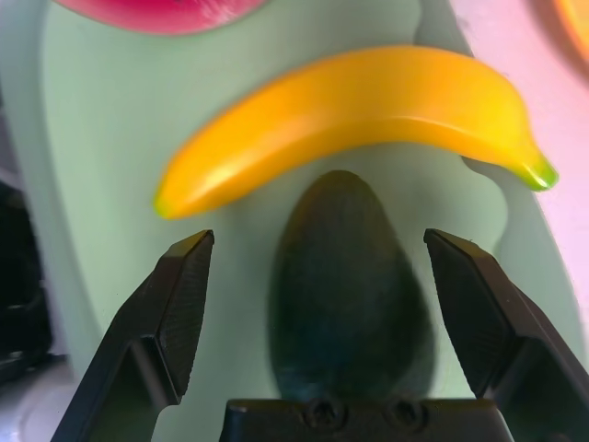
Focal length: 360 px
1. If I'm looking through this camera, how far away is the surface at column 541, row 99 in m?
0.149
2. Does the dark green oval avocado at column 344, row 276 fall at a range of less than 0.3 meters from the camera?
Yes.
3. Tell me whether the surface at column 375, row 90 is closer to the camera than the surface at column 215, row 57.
Yes.
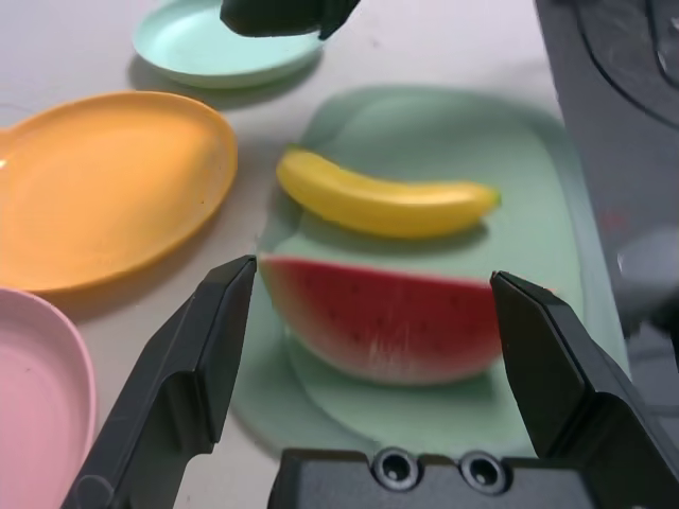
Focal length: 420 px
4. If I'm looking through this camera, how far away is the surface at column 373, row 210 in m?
0.260
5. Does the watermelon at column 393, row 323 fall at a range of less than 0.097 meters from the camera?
No.
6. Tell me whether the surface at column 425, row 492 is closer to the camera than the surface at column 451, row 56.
Yes.
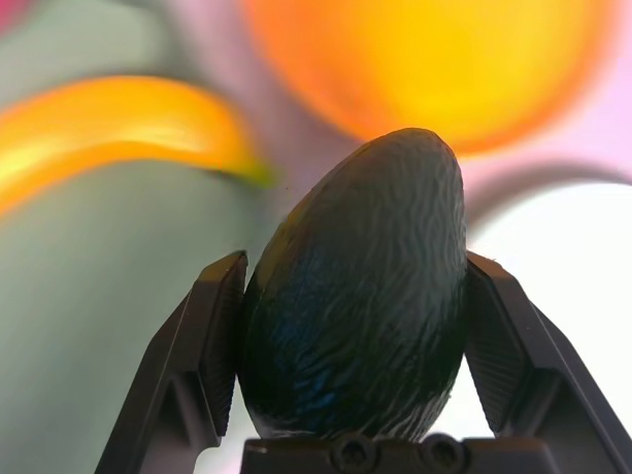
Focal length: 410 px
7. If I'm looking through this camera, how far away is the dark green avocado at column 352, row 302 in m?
0.090
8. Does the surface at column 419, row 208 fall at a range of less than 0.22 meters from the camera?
Yes.
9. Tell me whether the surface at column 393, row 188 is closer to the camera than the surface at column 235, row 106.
Yes.
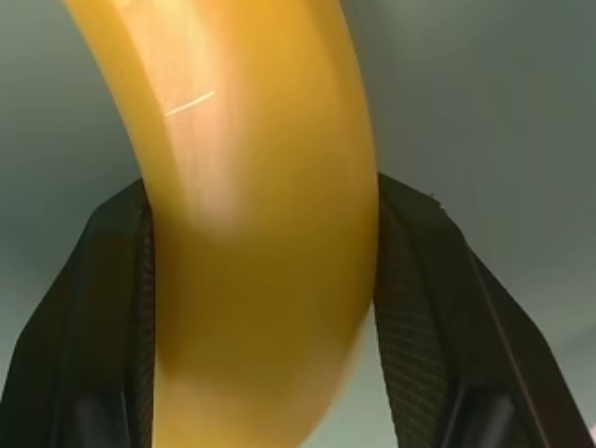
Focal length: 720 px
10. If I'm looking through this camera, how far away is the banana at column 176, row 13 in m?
0.095
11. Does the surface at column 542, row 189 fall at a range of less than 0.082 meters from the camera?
No.
